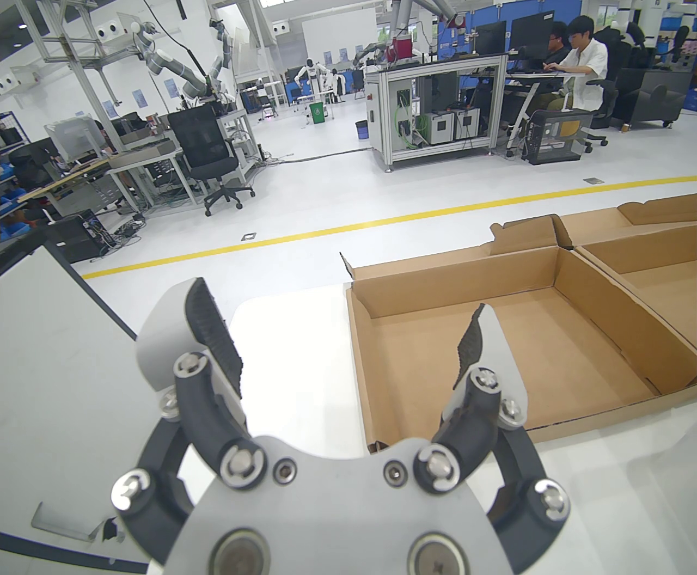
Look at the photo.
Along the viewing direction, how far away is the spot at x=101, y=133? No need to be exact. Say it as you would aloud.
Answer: three hundred twenty-nine centimetres
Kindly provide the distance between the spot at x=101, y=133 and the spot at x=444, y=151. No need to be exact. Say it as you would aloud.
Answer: four hundred fifty centimetres
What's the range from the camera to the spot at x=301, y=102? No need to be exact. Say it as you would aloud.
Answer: six hundred twelve centimetres
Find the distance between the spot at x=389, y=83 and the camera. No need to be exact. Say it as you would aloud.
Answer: two hundred fifty-six centimetres
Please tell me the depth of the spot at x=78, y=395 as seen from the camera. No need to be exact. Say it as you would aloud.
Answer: thirty-nine centimetres
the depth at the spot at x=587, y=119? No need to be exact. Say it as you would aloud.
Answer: two hundred twenty-seven centimetres
